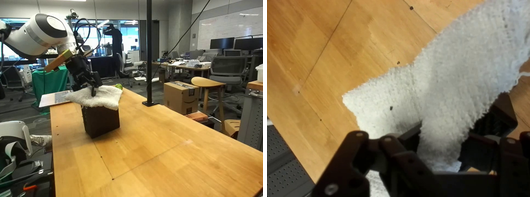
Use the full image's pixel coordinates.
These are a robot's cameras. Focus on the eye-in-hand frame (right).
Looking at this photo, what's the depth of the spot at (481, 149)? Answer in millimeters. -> 105 millimeters
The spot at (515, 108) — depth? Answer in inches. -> 11.0 inches
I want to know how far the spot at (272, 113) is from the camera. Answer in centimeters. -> 53.3 centimeters
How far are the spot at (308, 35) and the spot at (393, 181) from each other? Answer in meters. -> 0.415 meters
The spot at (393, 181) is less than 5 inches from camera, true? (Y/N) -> Y
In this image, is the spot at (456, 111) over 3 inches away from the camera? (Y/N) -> Y
